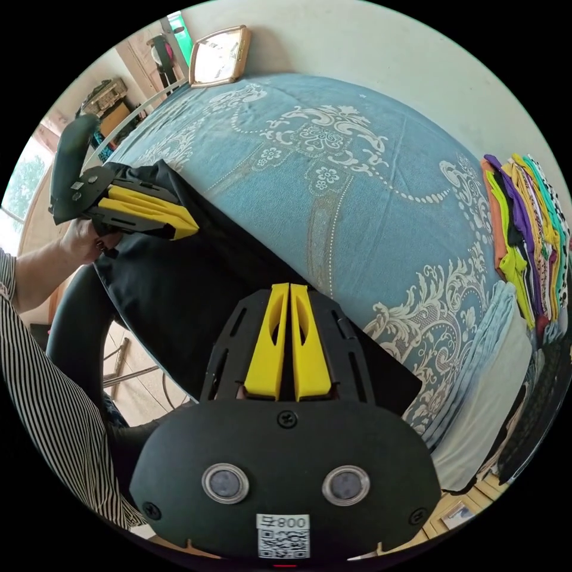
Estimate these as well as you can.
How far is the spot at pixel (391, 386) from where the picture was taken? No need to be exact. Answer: about 20 cm
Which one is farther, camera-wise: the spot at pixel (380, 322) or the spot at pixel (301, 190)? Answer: the spot at pixel (301, 190)
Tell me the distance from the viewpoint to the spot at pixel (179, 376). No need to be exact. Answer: about 22 cm
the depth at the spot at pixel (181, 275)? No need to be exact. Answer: about 25 cm
